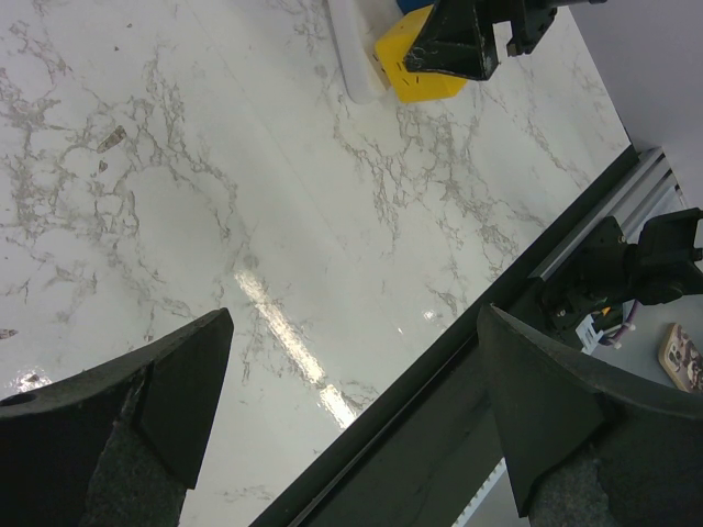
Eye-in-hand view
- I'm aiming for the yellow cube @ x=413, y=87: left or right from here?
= right
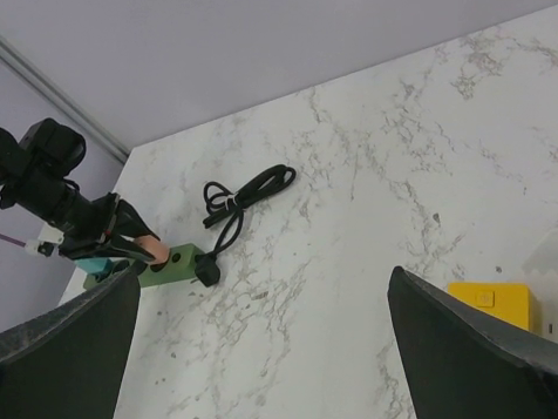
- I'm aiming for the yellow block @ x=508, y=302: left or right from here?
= right
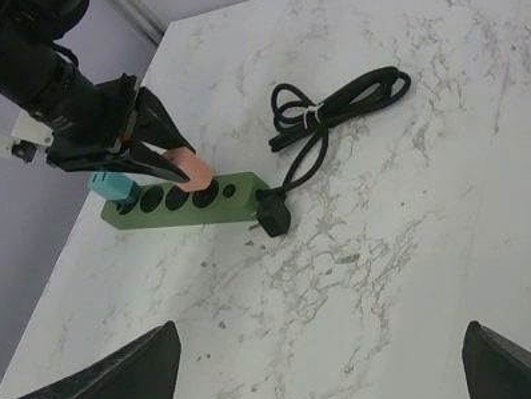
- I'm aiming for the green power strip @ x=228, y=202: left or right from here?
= left
